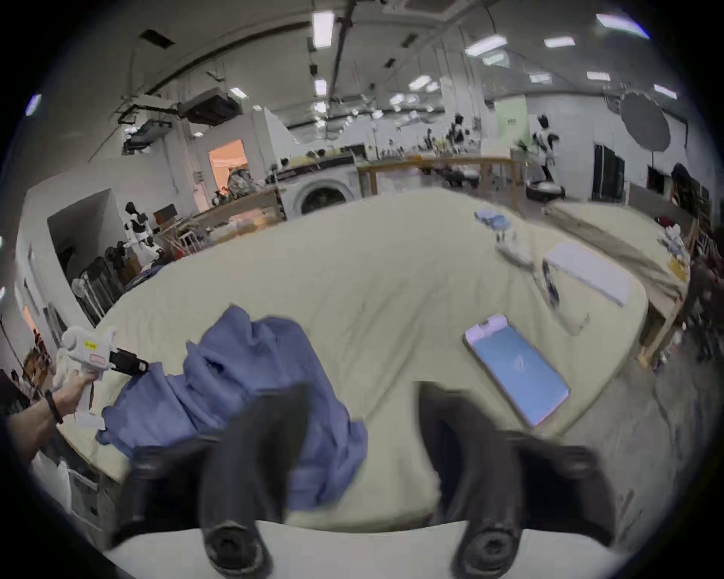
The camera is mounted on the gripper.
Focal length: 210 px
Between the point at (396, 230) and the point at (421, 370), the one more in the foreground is the point at (421, 370).
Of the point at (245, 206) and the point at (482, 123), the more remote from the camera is the point at (482, 123).
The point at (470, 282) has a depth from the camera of 0.349 metres.
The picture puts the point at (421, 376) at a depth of 0.230 metres.
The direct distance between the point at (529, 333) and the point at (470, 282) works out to 0.144 metres.
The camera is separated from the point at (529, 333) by 0.229 metres.
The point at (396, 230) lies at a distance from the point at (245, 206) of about 1.420 metres.
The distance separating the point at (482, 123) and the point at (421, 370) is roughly 7.456 metres.
